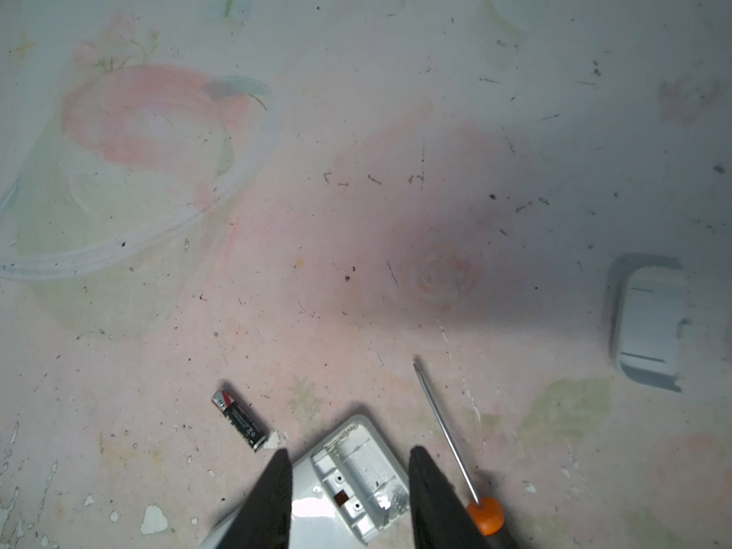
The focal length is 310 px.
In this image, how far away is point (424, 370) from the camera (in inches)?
7.11

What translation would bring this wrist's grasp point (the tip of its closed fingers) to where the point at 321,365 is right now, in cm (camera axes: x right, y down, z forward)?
(-2.1, -0.1, 9.7)

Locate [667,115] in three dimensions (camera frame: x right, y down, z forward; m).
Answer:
(0.159, -0.079, 0.179)

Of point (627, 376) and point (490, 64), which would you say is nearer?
point (627, 376)

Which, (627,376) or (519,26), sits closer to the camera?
(627,376)

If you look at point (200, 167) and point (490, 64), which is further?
point (200, 167)

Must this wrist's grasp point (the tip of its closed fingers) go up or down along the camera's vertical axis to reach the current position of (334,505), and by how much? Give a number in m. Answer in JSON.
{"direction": "down", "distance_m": 0.062}

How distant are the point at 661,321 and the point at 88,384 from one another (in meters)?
0.360

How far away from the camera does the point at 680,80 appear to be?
7.10 inches

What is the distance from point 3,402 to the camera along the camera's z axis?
22.0cm

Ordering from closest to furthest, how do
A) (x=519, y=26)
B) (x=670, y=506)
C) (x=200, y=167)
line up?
(x=670, y=506) → (x=519, y=26) → (x=200, y=167)

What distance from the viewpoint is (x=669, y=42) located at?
0.601ft

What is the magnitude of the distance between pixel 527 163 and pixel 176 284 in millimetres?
236

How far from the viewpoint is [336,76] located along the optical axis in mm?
209

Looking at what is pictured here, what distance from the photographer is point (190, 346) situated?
203mm

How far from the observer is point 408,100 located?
0.656 ft

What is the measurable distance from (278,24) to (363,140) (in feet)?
0.343

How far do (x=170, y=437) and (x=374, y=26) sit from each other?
289 millimetres

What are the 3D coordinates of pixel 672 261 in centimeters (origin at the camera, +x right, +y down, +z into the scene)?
(15.7, -0.6, 17.0)

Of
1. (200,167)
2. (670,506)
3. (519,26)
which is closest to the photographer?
(670,506)

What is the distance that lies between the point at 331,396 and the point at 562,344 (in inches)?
5.20

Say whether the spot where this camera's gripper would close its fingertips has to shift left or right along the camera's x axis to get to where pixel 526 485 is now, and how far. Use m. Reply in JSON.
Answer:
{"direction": "right", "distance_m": 0.092}

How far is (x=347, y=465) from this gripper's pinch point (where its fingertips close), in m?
0.087

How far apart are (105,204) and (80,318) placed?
0.083m

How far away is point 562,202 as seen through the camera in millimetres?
181

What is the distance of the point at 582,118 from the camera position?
0.606 ft

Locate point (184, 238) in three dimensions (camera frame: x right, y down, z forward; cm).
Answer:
(-12.9, -2.3, 21.2)
